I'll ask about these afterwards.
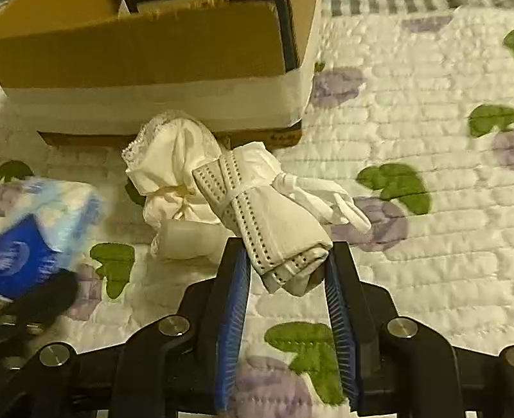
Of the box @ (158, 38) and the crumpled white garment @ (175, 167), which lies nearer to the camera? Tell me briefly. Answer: Closer: the box
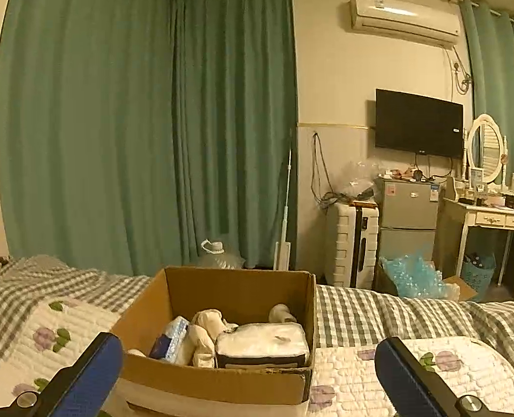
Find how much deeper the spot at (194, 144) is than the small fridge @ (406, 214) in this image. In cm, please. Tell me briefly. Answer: By about 49.3 cm.
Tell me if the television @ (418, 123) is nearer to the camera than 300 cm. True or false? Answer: true
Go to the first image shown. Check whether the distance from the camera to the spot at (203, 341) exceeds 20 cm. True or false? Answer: false
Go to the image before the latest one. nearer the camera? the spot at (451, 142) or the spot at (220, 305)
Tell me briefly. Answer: The spot at (220, 305), it seems.
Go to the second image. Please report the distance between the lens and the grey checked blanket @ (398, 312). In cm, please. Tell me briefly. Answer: 47.5 cm from the camera.
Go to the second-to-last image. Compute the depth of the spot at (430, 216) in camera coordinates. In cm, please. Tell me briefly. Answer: Somewhere near 19.6 cm.
